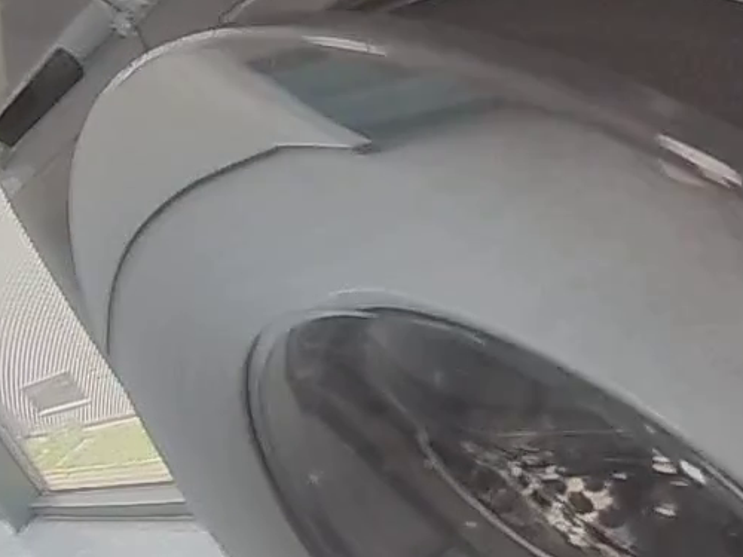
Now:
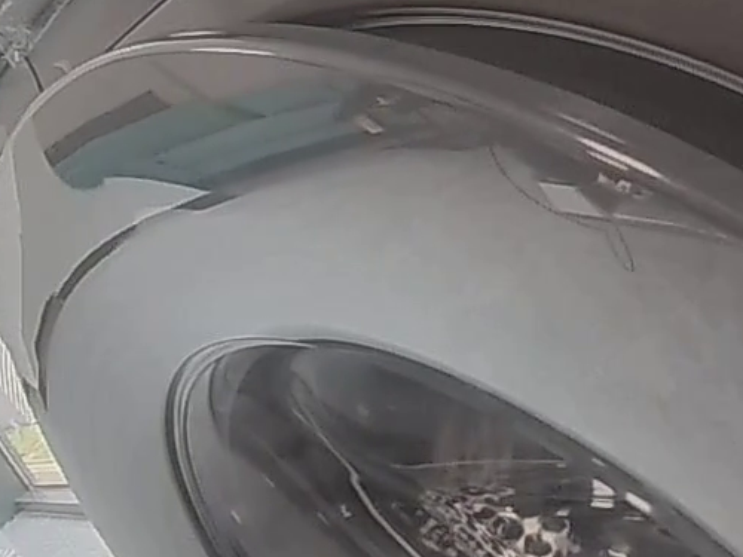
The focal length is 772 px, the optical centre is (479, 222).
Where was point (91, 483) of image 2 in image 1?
[170, 447]
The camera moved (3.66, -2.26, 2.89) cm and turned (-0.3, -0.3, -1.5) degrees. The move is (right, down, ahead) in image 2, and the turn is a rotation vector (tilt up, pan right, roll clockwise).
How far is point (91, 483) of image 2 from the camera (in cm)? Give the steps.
Match in image 1: (170, 447)
Lens distortion: too large to triangulate
Estimated depth ≈ 35.2 cm
